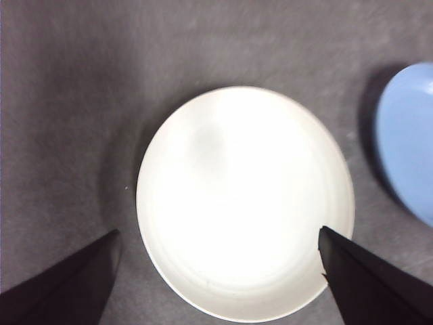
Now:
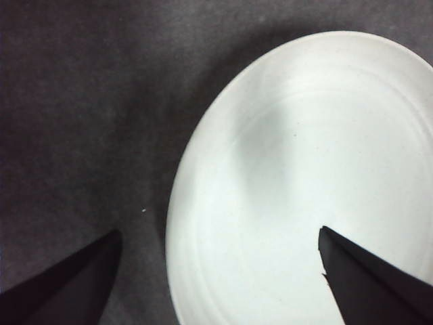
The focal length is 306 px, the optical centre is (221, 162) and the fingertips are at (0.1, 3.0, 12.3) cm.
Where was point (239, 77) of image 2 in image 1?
[185, 105]
